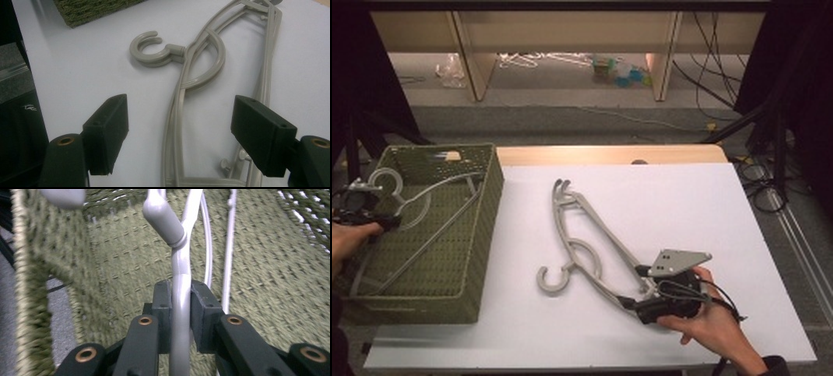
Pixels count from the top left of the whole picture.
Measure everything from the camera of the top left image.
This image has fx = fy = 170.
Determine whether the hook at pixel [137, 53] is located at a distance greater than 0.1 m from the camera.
yes
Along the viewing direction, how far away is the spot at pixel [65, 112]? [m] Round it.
0.21 m
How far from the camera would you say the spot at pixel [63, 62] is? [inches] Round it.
10 in
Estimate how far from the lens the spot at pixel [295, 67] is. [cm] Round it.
23 cm
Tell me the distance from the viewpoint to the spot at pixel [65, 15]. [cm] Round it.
28 cm
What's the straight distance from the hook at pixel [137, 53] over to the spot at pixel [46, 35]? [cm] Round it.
18 cm
